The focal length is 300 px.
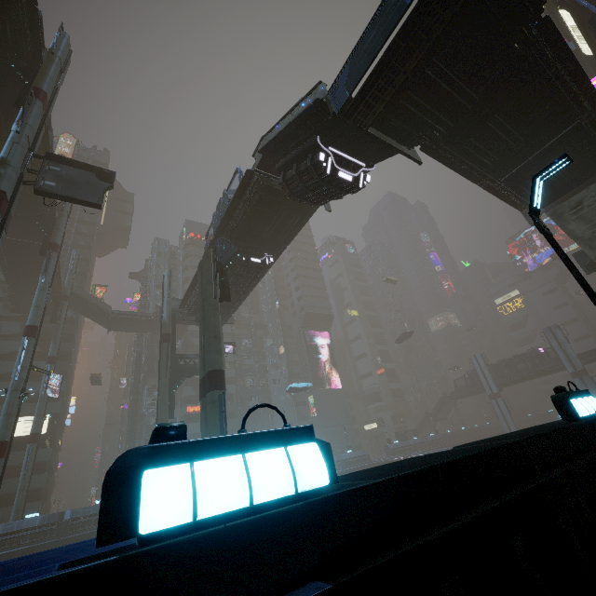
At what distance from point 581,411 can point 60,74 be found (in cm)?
3303

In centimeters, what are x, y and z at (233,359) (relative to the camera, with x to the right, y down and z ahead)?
(-1251, 1197, 5759)

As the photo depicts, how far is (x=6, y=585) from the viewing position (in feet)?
3.73

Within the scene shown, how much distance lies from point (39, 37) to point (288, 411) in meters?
60.3

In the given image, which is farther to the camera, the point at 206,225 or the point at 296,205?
the point at 206,225

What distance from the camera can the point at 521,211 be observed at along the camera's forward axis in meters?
21.3

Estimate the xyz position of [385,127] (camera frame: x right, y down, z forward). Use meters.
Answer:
(3.78, -7.41, 12.92)

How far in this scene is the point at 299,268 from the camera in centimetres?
7881

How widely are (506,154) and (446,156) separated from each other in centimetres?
313

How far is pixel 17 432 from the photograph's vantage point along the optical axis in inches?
1524

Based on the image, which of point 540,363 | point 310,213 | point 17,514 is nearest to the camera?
point 310,213

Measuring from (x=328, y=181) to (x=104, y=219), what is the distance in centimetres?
6747

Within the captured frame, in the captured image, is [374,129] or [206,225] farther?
[206,225]

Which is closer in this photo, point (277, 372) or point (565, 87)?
point (565, 87)

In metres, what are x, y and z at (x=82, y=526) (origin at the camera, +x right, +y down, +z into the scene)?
(-21.90, 23.22, 30.27)

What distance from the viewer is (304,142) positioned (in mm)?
14797

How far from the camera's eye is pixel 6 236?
107ft

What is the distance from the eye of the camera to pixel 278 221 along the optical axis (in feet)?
68.9

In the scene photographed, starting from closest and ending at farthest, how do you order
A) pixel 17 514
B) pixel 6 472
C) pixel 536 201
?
pixel 536 201 < pixel 17 514 < pixel 6 472

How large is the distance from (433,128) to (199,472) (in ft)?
52.5

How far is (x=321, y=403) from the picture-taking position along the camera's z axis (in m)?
64.9

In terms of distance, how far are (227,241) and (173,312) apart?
19.2 meters

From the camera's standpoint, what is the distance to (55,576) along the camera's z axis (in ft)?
3.80
